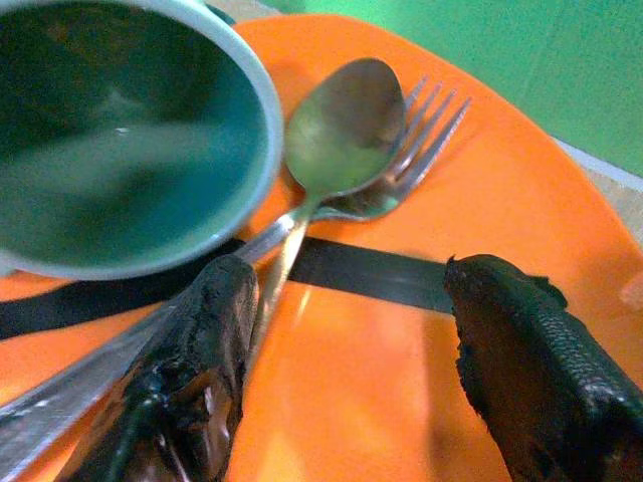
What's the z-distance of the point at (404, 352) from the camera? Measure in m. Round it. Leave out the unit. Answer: 0.12
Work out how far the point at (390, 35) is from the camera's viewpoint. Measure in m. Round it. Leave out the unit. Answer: 0.19
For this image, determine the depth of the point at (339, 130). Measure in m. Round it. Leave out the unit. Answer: 0.15
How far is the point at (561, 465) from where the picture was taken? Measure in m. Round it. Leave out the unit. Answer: 0.06
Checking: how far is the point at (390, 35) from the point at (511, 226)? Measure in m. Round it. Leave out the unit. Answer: 0.11
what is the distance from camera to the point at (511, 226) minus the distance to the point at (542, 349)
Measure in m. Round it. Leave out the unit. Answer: 0.09
